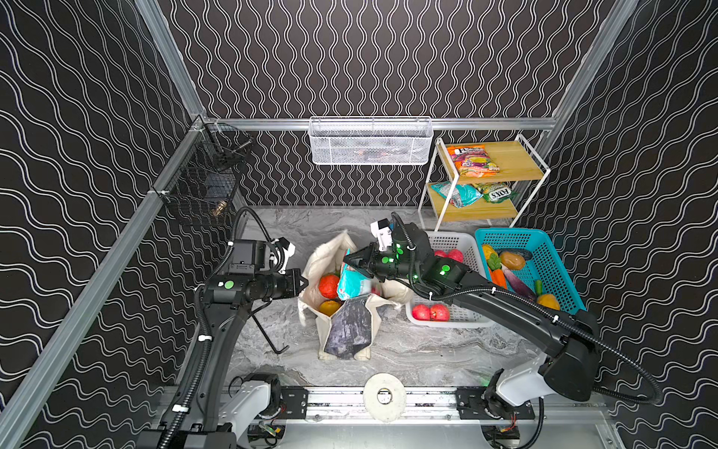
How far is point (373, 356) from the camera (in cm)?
84.0
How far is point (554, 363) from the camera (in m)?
0.440
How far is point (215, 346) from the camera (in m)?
0.437
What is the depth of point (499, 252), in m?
1.035
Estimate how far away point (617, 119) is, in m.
0.729
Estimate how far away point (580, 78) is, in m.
0.823
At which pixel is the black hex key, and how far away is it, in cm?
(277, 352), 85.0 cm
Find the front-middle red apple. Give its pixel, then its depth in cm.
(439, 312), 86.4 cm
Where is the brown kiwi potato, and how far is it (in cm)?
(516, 263), 100.3 cm
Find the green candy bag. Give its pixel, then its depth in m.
(496, 192), 1.022 m
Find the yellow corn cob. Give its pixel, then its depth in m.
(488, 250), 1.024 m
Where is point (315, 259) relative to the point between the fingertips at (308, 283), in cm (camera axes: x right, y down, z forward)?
1.3, -6.1, 2.9
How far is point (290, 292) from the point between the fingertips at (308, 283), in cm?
10.6
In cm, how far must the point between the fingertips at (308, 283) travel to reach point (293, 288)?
10.9
